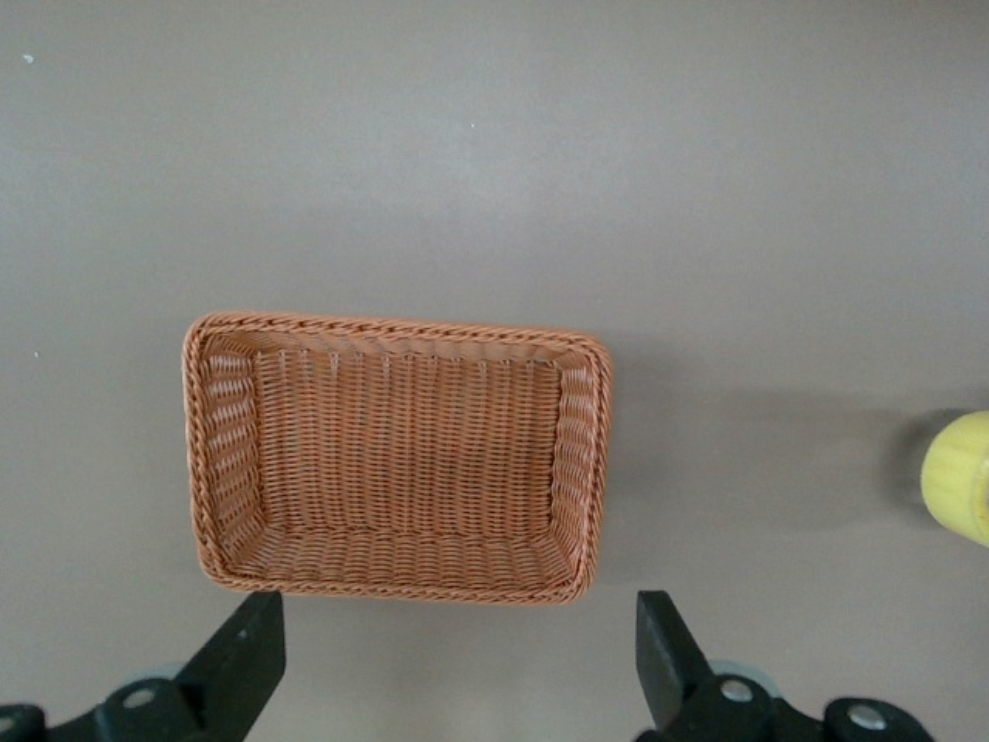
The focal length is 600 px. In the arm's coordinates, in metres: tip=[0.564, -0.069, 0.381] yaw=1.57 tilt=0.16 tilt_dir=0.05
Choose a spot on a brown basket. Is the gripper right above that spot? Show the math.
Brown basket: at (376, 456)
Spot straight below the gripper: (482, 351)
Offset right in the picture ≈ -0.101 m
Offset up in the picture ≈ -0.100 m
Picture right, in the arm's axes = (cos(yaw), sin(yaw)) = (cos(1.57), sin(1.57)) = (0.001, 1.000)
Picture up, in the arm's axes = (-sin(yaw), cos(yaw)) = (-1.000, 0.001)
Move = offset right · picture right + offset up · picture up = -0.101 · (0.001, 1.000) + (-0.100) · (-1.000, 0.001) = (0.100, -0.101) m
Goal = tip + move = (0.564, -0.069) + (0.100, -0.101) = (0.664, -0.170) m
Length of the move = √(0.100² + (-0.101)²) = 0.142 m
Lined up (within 0.02 m)? 0.142 ≥ 0.02, so no
